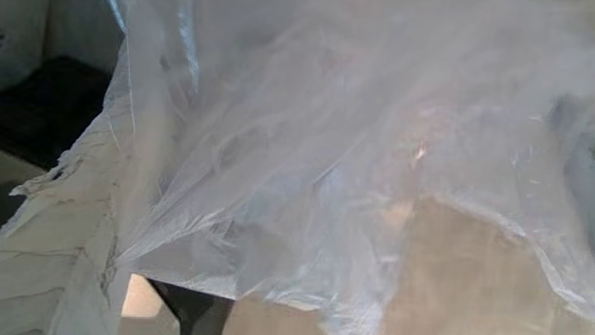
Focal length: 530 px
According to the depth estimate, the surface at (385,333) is 29.5in from the camera.
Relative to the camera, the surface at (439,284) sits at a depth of 28.1in.
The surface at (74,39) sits 25.3in from the camera.
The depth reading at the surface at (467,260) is 27.3in.
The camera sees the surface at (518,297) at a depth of 27.5in.
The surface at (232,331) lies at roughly 31.3in from the camera.
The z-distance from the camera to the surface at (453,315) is 28.5in.
